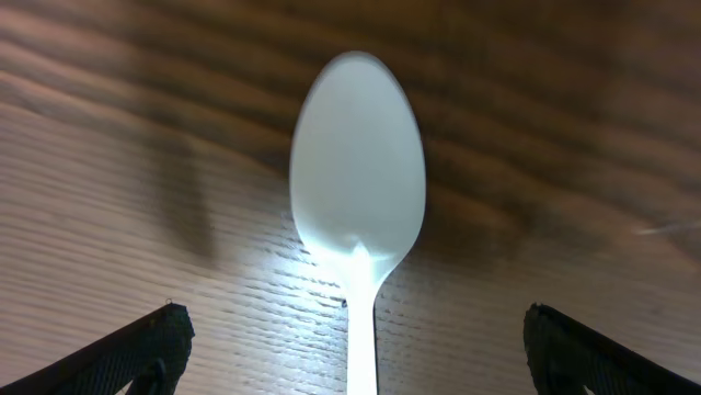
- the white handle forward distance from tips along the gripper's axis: 1.5 centimetres
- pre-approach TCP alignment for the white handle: right by 0.4 centimetres, down by 4.2 centimetres
